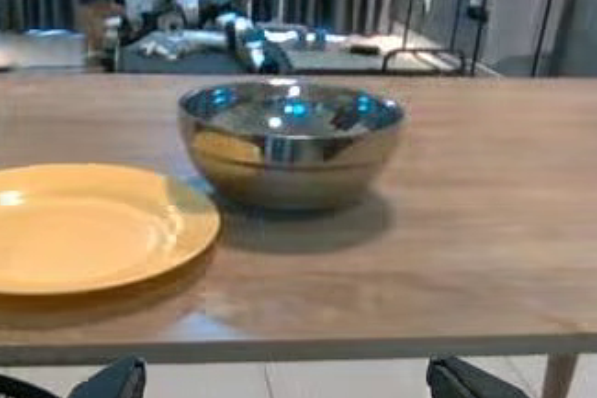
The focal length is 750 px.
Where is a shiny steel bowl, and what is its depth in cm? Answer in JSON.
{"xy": [309, 156], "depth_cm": 50.2}
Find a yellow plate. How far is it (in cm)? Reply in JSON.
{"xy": [28, 230], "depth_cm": 47.6}
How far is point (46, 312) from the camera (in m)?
0.40
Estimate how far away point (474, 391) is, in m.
0.09
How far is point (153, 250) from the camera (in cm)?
45.0
